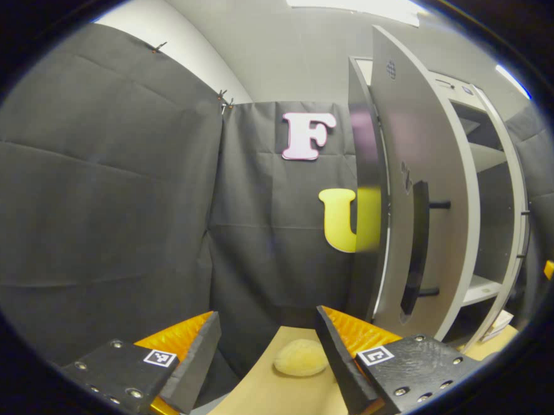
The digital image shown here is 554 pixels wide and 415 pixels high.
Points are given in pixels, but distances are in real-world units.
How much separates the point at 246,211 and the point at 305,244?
333mm

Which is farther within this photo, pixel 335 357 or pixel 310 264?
pixel 310 264

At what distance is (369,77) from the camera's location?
1.352ft

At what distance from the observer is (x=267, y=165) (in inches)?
40.13

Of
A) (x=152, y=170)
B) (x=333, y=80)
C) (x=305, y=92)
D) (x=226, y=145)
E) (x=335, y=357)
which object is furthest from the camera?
(x=305, y=92)

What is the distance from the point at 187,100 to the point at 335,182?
3.013 ft

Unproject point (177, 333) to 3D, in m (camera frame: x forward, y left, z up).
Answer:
(0.094, 0.064, -0.094)

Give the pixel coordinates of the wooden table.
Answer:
(267, 401)

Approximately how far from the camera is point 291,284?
0.898 metres

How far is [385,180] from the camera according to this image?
15.44 inches

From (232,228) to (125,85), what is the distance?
905mm

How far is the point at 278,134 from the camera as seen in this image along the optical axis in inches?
42.19

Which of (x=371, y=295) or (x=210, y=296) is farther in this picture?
(x=210, y=296)

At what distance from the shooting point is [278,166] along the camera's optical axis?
1014 mm

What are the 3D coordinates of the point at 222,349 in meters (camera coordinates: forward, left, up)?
(0.869, 0.308, -0.963)

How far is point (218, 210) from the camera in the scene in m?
0.968

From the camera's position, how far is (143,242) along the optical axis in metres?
0.595

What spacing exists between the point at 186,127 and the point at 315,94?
2.599 meters
